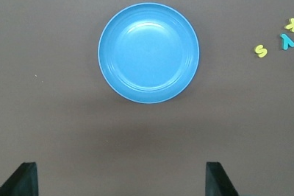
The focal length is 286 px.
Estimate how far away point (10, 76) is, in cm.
58.9
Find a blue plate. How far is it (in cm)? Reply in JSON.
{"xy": [148, 52], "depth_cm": 56.8}
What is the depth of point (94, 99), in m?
0.59
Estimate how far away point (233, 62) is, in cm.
57.5
